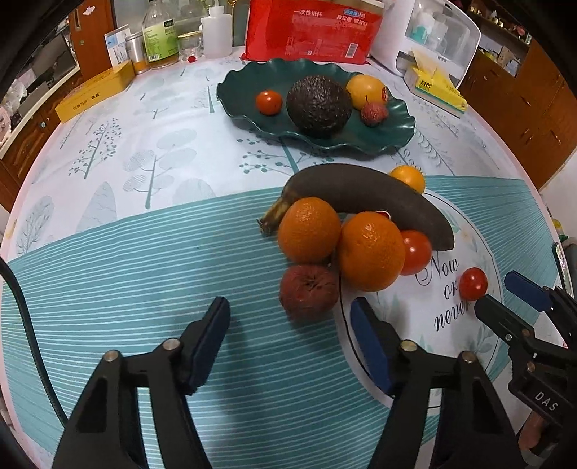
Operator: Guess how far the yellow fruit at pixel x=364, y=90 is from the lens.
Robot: I'd estimate 20.3 cm.
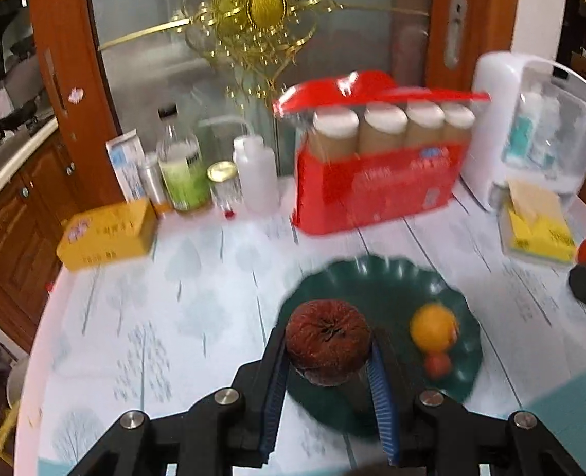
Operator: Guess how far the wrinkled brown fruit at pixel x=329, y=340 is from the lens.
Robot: I'd estimate 10.4 cm.
